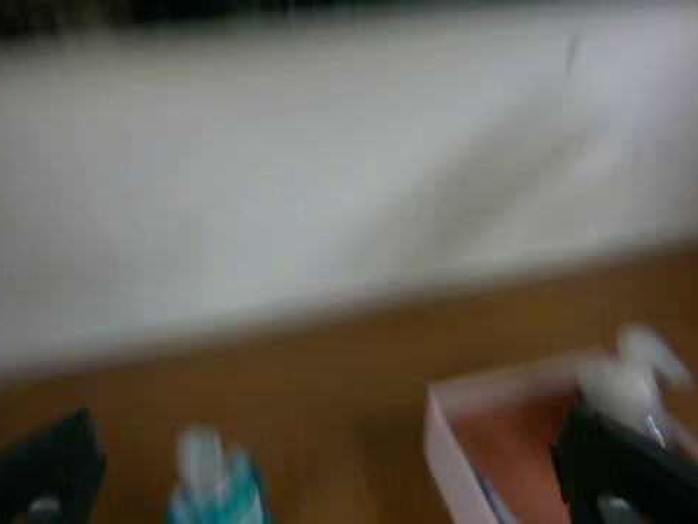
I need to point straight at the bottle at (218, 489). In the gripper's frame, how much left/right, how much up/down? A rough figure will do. 3in to the left and 9in down
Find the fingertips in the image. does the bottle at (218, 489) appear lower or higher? lower
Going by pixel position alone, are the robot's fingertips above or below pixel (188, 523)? above
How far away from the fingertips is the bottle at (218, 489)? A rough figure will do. 11in
